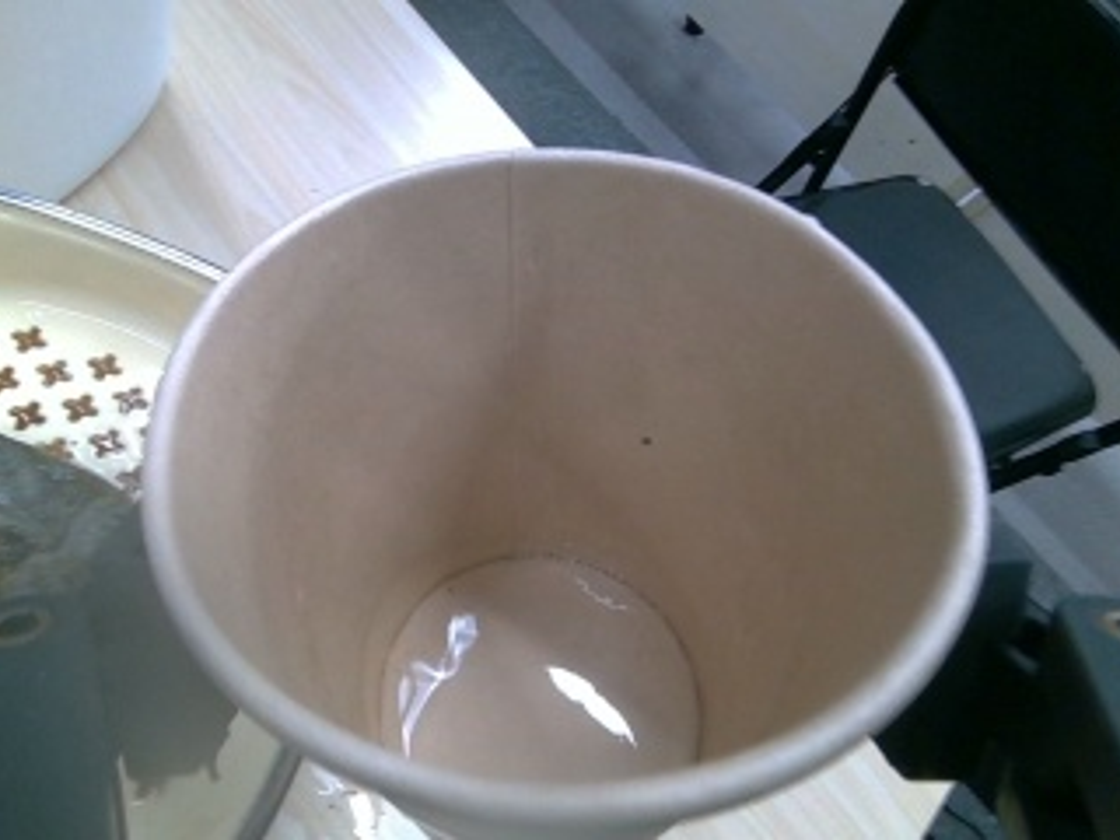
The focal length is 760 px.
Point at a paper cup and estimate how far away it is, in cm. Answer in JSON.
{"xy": [568, 509], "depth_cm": 14.5}
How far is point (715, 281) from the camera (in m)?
0.089
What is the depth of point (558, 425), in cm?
12.6
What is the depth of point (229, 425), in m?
0.079
